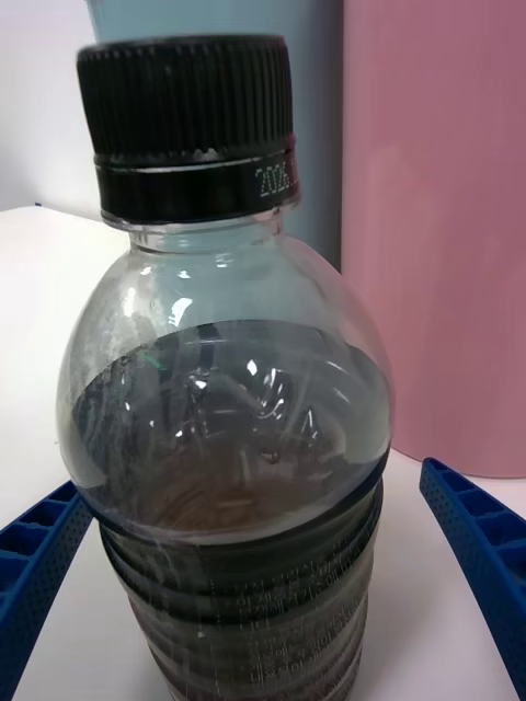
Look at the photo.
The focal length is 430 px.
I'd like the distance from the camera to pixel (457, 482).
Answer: Around 13.3 centimetres.
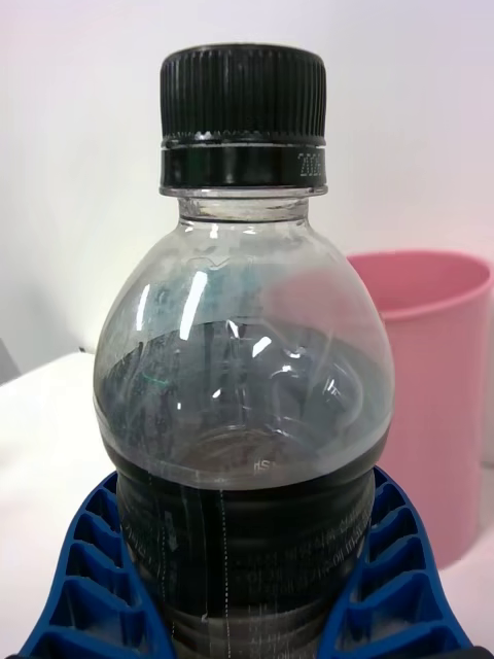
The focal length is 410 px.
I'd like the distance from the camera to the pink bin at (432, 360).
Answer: Around 23.9 centimetres.
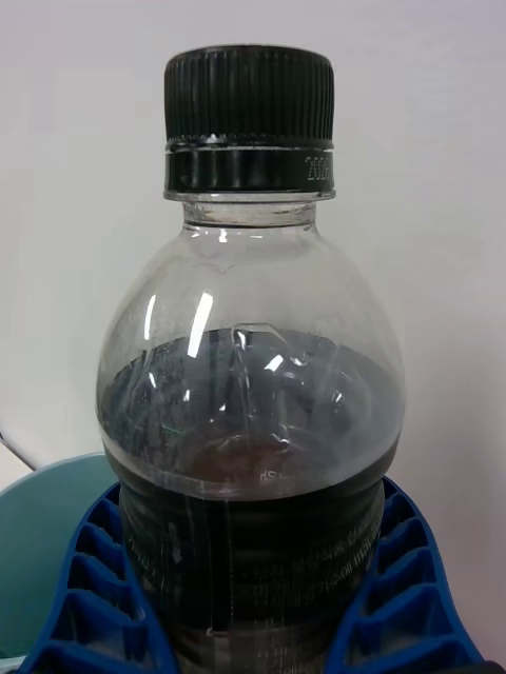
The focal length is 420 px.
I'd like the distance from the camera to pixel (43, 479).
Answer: Around 33.0 centimetres.
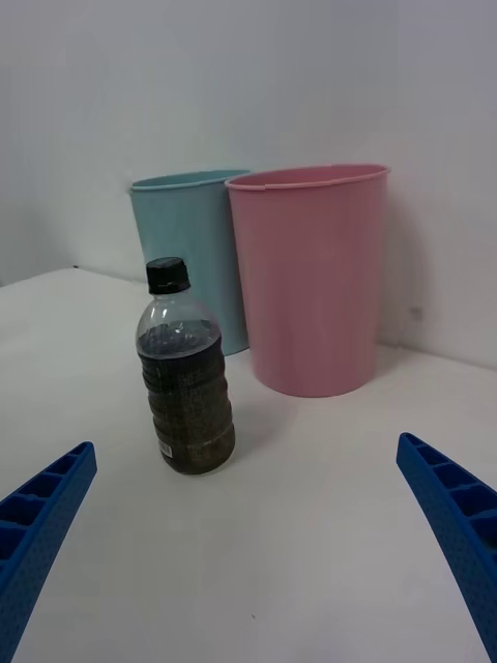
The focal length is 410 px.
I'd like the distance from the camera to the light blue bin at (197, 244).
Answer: Around 47.1 centimetres.
